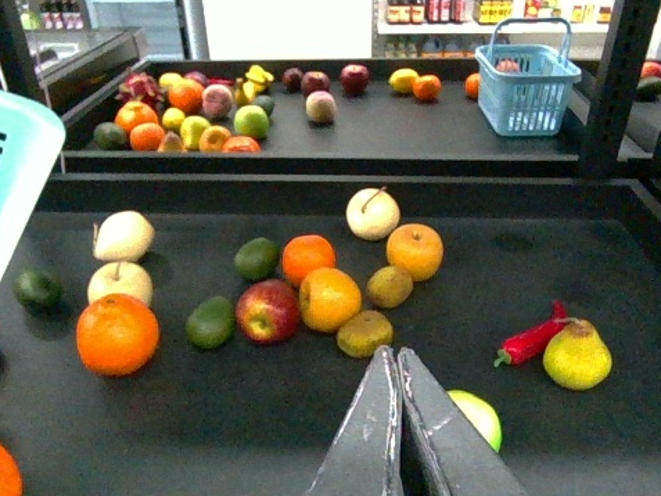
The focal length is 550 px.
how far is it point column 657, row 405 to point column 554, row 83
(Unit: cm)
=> Around 85.9 cm, point to point.
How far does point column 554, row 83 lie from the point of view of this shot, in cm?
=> The depth is 125.4 cm.
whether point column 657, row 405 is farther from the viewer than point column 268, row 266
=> No
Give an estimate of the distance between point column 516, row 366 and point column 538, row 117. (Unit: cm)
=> That's roughly 82.2 cm.
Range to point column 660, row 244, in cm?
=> That's 83.5 cm.
